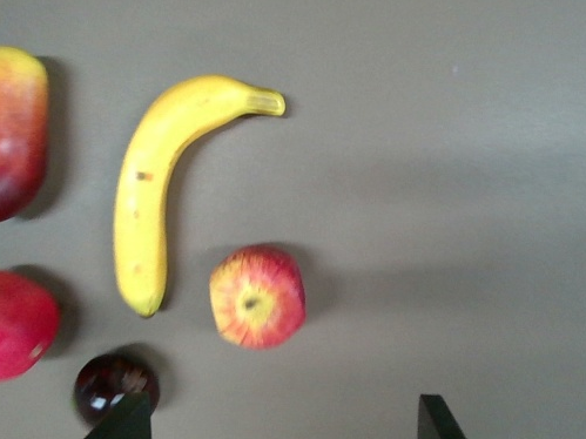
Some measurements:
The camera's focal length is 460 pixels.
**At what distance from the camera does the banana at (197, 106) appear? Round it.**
12 inches.

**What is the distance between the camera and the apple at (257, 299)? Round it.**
12 inches.

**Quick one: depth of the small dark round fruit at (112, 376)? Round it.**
13 inches.

